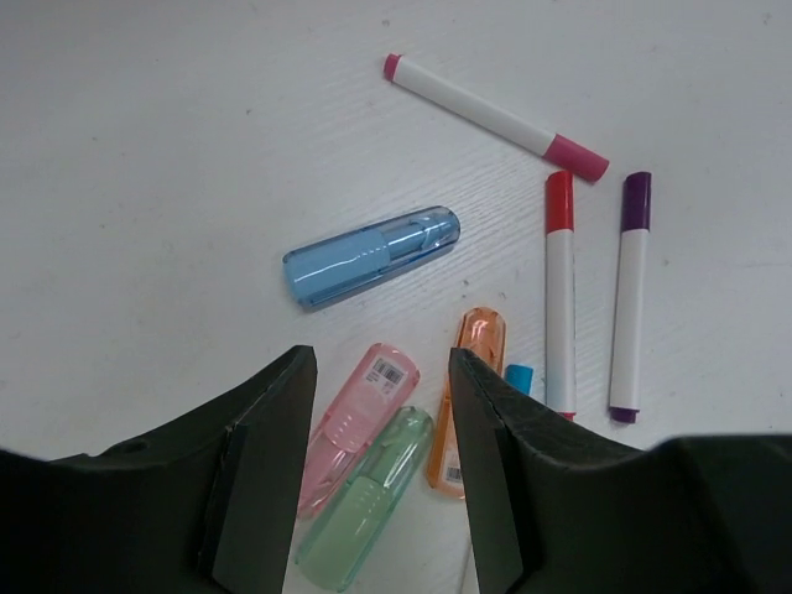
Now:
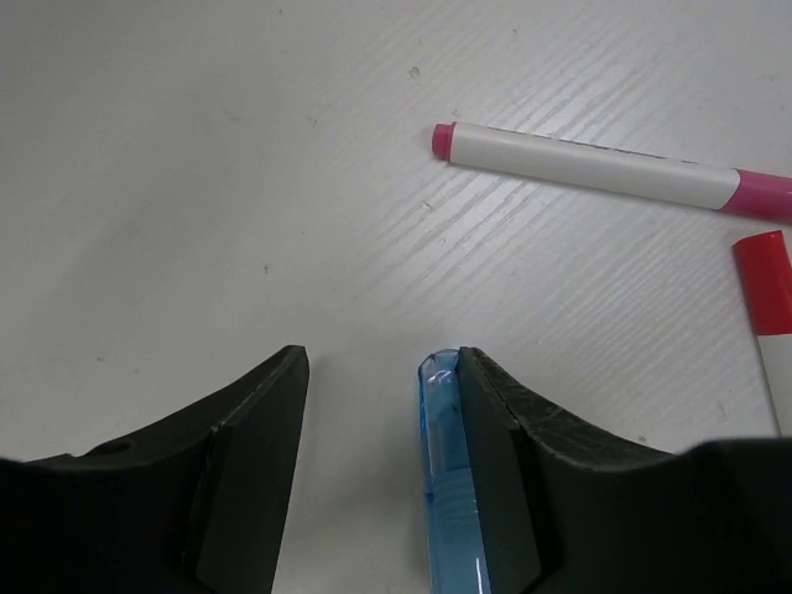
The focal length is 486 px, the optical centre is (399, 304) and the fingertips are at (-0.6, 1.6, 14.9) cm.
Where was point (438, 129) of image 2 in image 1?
[390, 57]
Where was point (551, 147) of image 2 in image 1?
[456, 88]
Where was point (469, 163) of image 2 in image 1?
[404, 86]
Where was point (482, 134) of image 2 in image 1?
[416, 67]
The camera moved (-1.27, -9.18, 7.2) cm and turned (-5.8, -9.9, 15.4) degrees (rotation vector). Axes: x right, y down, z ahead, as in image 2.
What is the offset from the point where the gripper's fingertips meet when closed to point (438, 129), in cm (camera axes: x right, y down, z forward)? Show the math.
Same point in image 1: (390, 57)
Lens distortion: small
Corrected for the turn = (390, 57) rotated by (5.8, 9.9, -15.4) degrees = (399, -7)
Parallax in y = -7 - 129 = -136 px
Pixels from centre = -7 - 304 = -311 px
Depth = (focal length × move down - pixels from centre × move ahead) / parallax = (486 × (-9.18) - (-311) × 7.2) / (-136) = (-4461.48 - (-2239.2)) / (-136) = -2222.28 / (-136) = 16.3 cm
Right of the camera = (x - centre x) × depth / focal length = (438 - 399) × 16.3 / 486 = 1.3 cm
Down from the camera = (y - centre y) × depth / focal length = (129 - 304) × 16.3 / 486 = -5.9 cm
Offset = (right, down, depth) - fingertips = (1.3, -5.9, 16.3) - (-0.6, 1.6, 14.9) = (1.9, -7.5, 1.4) cm
Between the fingers? no
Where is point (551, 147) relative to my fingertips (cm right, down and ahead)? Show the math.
Same point in image 1: (456, 88)
Lens distortion: small
Corrected for the turn = (456, 88) rotated by (5.8, 9.9, -15.4) degrees = (476, 0)
Parallax in y = 0 - 147 = -147 px
Pixels from centre = 0 - 304 = -304 px
Depth = (focal length × move down - pixels from centre × move ahead) / parallax = (486 × (-9.18) - (-304) × 7.2) / (-147) = (-4461.48 - (-2188.8)) / (-147) = -2272.68 / (-147) = 15.5 cm
Right of the camera = (x - centre x) × depth / focal length = (551 - 399) × 15.5 / 486 = 4.8 cm
Down from the camera = (y - centre y) × depth / focal length = (147 - 304) × 15.5 / 486 = -5.0 cm
Offset = (right, down, depth) - fingertips = (4.8, -5.0, 15.5) - (-0.6, 1.6, 14.9) = (5.4, -6.6, 0.6) cm
Between the fingers? no
